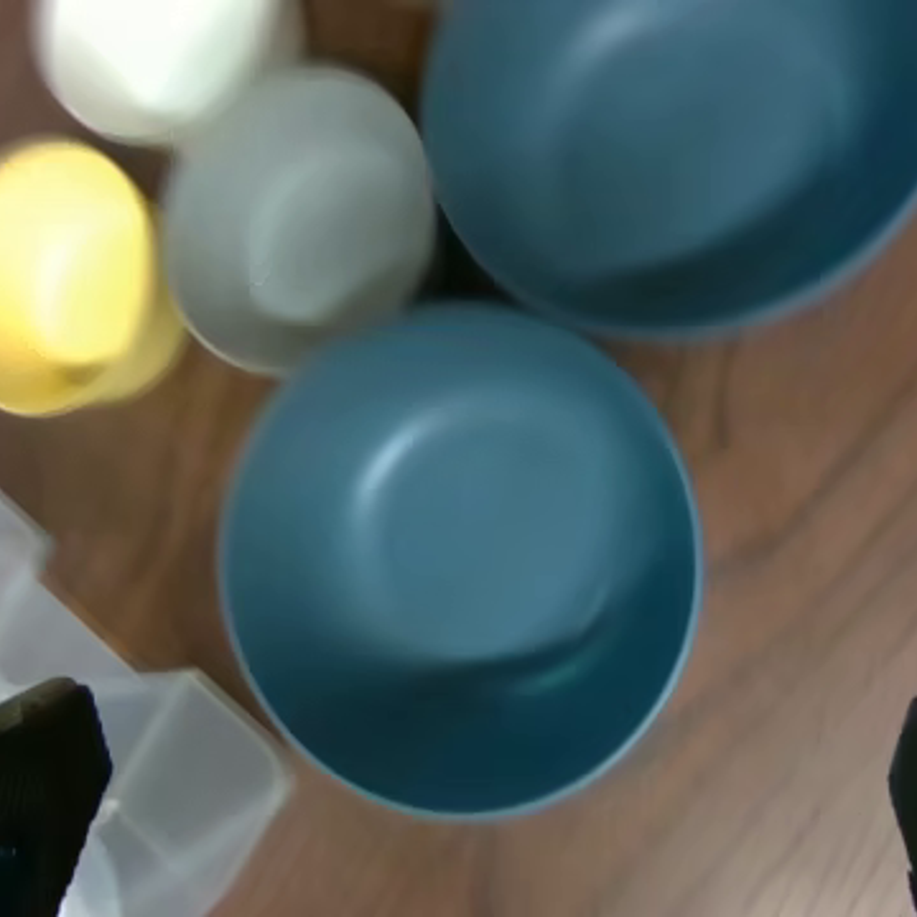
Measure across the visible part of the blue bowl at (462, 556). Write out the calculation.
Physical span ≈ 16.9 cm
Edge pixels: (377, 331), (546, 801)
Span in pixels = √((546 − 377)² + (801 − 331)²) = 499 px
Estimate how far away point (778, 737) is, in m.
0.291
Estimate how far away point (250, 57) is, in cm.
35.9
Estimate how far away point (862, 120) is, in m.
0.285
